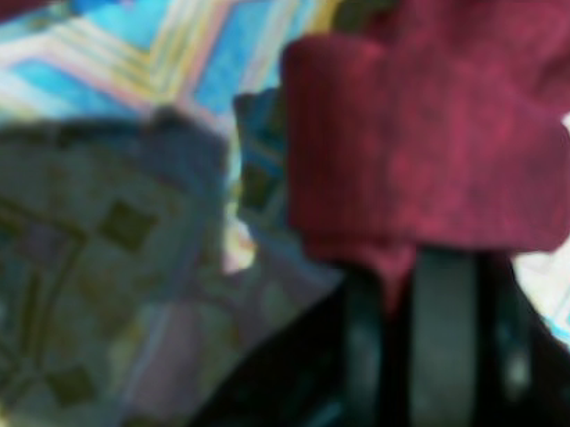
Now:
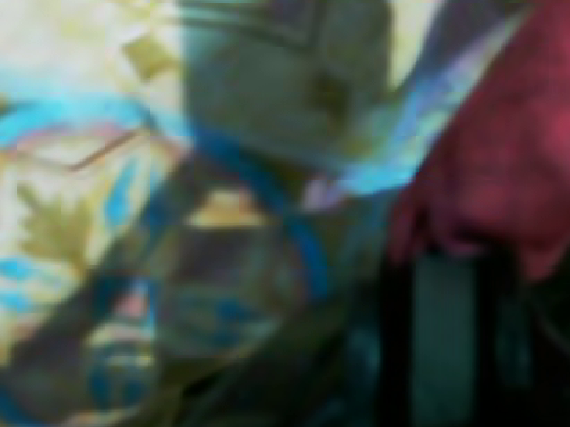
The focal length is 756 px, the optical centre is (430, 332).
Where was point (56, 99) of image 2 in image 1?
out of view
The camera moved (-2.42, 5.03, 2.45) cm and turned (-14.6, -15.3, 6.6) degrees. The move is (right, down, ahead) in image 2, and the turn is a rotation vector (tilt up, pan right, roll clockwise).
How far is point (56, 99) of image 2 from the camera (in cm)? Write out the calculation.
In image 1: out of view, so can't triangulate
Estimated depth ≈ 13.9 cm
